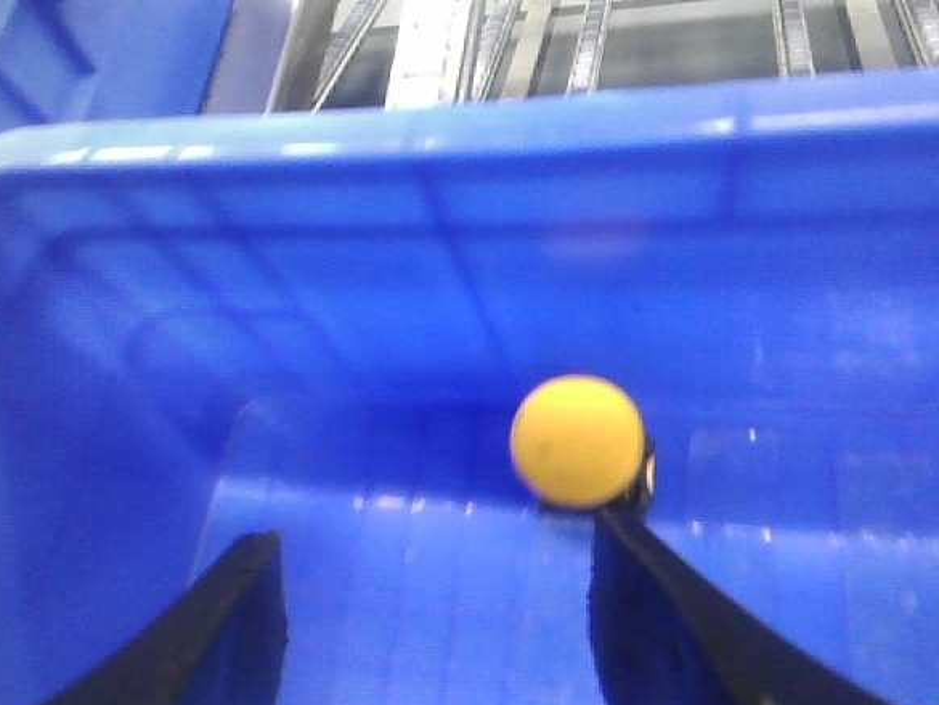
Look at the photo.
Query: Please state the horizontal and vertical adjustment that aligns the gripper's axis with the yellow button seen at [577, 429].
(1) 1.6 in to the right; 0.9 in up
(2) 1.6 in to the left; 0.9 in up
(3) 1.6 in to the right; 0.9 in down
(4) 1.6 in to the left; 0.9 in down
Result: 3
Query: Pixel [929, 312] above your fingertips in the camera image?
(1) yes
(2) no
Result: 1
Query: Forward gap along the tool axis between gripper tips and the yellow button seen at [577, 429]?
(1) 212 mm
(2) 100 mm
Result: 2
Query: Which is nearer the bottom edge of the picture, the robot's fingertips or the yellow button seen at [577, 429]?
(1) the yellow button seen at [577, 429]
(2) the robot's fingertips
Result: 2
